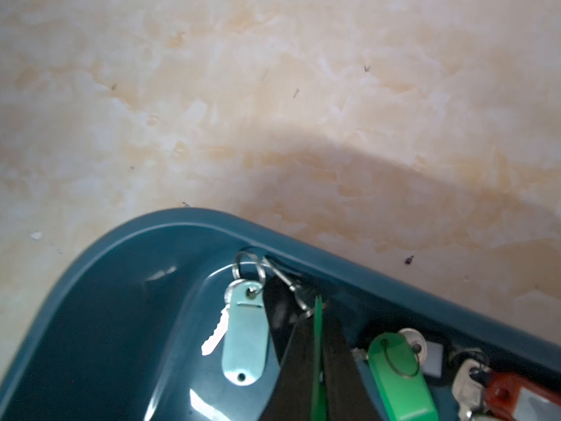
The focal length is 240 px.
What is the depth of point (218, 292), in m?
0.134
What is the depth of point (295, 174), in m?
0.149
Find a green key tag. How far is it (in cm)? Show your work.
Position in the image: (393, 363)
Edges: (378, 389), (421, 373)
Span in the image = √((421 - 378)² + (389 - 373)²) = 46 px
True span ≈ 2.1 cm
Distance from the camera = focal length · true span / span in the image = 240 · 2.1 / 46 = 11.0 cm
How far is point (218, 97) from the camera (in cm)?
16.3
